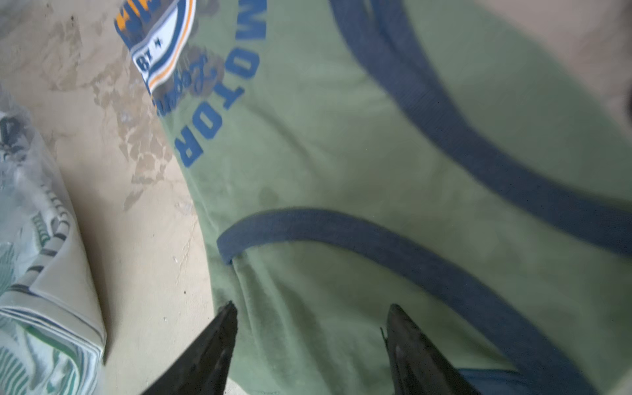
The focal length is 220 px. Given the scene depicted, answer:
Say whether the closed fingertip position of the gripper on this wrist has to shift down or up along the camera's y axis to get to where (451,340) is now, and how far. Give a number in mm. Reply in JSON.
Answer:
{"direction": "down", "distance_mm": 18}

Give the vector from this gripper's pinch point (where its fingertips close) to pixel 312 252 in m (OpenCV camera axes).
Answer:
(-0.001, -0.018, 0.041)

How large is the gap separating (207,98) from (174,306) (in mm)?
174

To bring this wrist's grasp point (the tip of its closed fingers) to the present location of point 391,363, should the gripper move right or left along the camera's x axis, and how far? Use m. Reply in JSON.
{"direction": "right", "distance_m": 0.032}

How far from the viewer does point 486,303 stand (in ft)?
0.363

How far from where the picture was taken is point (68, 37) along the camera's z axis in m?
0.304

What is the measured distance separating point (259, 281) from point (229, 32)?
0.171 meters

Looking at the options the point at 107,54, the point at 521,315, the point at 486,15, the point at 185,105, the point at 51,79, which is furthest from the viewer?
the point at 51,79

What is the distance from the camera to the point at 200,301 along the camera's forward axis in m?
0.193

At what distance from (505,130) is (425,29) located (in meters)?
0.073

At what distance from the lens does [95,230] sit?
9.97 inches

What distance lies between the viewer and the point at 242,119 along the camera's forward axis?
0.509ft

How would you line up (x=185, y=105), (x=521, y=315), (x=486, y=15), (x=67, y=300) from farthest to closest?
(x=67, y=300)
(x=185, y=105)
(x=486, y=15)
(x=521, y=315)

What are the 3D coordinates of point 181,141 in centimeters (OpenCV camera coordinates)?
(-10.9, -4.2, 18.4)

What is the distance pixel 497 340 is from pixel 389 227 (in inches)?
2.72

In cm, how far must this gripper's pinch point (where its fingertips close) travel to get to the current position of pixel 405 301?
5.6

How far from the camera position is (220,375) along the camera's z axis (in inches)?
3.23

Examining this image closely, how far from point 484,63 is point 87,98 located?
1.354ft

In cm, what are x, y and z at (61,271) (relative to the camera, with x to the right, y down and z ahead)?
(-23.7, 6.7, 20.9)

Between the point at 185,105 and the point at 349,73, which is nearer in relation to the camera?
the point at 349,73

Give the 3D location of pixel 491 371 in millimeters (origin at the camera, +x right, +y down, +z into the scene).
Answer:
(87, 79, 107)

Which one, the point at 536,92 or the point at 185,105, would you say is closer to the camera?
the point at 536,92

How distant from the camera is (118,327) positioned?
231 millimetres

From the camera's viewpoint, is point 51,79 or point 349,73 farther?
point 51,79

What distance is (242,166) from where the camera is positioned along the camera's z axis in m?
0.154

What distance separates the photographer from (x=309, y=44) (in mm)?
144
